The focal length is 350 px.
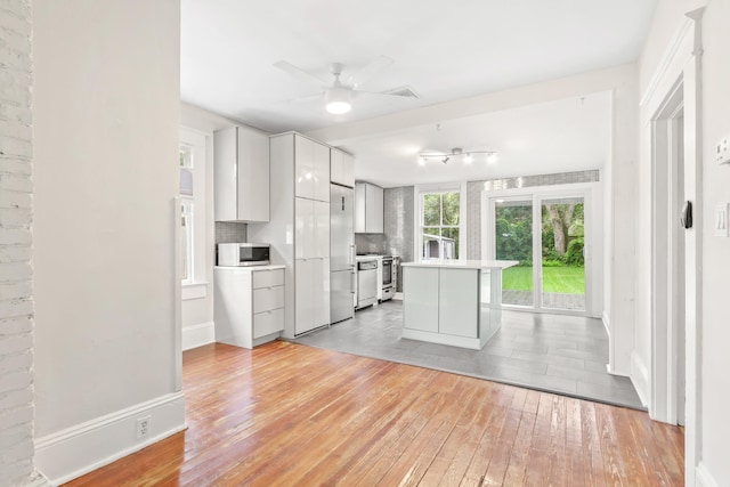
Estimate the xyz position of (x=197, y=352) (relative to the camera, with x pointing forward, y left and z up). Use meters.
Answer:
(3.89, 1.83, -1.20)

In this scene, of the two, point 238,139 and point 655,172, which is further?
point 238,139

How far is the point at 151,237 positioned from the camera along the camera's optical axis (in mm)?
2170

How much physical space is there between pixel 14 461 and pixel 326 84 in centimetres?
307

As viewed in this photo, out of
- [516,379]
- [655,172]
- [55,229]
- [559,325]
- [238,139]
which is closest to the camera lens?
[55,229]

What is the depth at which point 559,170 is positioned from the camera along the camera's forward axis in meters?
6.25

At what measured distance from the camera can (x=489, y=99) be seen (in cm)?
373

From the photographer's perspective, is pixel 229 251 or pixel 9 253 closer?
pixel 9 253

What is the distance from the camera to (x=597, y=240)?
5.90 m

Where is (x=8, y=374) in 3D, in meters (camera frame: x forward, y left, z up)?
(1.48, 1.48, -0.55)

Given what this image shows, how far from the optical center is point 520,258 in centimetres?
662

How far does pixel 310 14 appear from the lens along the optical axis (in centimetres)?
247

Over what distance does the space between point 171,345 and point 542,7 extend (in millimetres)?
3296

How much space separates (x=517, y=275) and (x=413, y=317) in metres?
3.26

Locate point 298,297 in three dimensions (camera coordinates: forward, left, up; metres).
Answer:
(4.48, 0.84, -0.68)

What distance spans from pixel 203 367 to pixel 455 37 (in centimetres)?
364

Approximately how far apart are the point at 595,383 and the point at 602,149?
3458 millimetres

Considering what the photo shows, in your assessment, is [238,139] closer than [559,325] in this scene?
Yes

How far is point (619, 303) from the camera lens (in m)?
3.14

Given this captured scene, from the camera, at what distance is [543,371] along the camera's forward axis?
3307 mm

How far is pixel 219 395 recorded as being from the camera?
280cm

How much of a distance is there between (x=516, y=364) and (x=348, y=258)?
2782 mm

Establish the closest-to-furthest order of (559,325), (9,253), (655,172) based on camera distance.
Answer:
(9,253) < (655,172) < (559,325)
